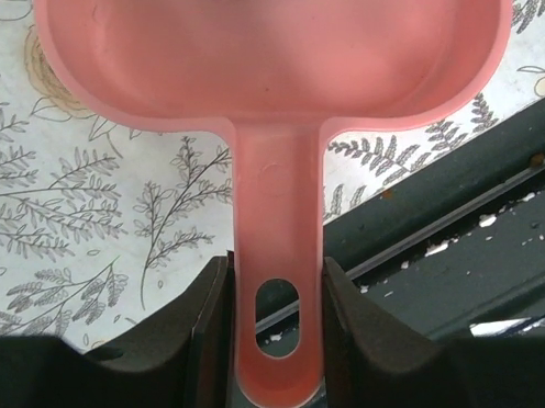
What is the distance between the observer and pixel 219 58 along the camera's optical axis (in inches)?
6.42

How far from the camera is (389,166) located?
0.657ft

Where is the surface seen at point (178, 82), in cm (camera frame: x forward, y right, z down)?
(16.4, -3.2, -4.2)

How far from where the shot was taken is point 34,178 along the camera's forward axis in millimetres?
206

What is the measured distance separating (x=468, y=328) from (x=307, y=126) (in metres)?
0.151

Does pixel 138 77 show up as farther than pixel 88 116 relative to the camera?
No

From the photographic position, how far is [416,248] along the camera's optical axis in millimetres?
216

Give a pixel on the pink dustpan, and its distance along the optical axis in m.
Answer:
[273, 33], 0.163 m

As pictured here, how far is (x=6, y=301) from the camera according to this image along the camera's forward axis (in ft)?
0.751

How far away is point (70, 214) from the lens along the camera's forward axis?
8.34 inches

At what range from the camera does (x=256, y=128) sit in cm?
13.6

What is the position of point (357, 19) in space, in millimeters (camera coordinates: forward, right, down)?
(163, 30, -65)

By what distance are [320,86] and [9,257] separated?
0.163 metres

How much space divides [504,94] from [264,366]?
14.3cm

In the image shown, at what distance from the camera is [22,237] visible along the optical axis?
8.51 inches

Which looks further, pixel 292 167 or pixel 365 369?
pixel 292 167

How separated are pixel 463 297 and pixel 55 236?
7.54 inches
